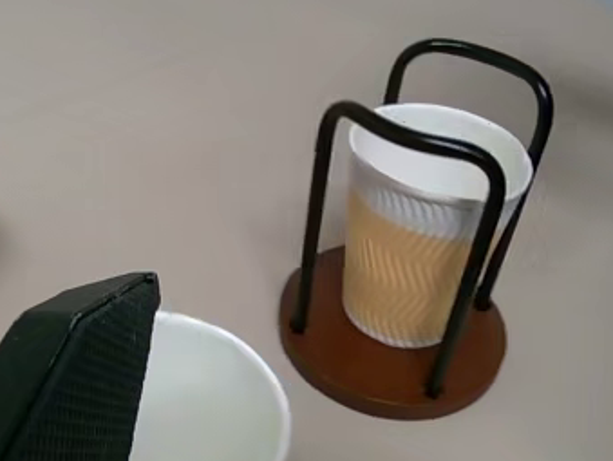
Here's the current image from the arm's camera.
Estimate the camera's range to the surface at (288, 355). Answer in inches.
about 12.0 inches

Need depth of the surface at (136, 73) from the camera. Answer in inches.
about 19.4 inches

Checking: how far is the surface at (62, 257) from my camera right now (inches)?
about 13.5 inches

Say how far the surface at (234, 178) is from the surface at (136, 73). Answer in inches.
about 5.5 inches

The surface at (62, 257) and the surface at (8, 237): distance (inches)?
about 1.2 inches

At what distance from the camera does the surface at (418, 315) appear (inches)?
about 11.4 inches

Between the surface at (234, 178) and the surface at (8, 237), which is further from where the shot was taken?
the surface at (234, 178)

Please report the distance between the lens and the surface at (109, 416). Answer in inches.
about 3.3 inches

